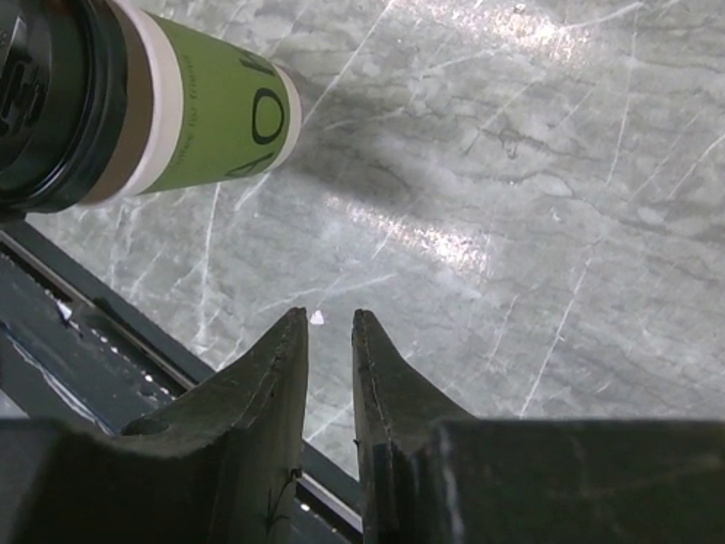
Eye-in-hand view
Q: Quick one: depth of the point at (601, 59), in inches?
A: 8.9 in
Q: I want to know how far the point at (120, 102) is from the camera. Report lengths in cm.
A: 19.3 cm
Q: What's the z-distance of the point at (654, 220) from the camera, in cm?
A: 22.7 cm
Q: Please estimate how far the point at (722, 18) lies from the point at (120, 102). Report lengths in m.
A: 0.217 m
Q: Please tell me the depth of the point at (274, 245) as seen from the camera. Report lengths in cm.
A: 32.3 cm
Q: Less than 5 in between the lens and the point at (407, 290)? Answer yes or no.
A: no
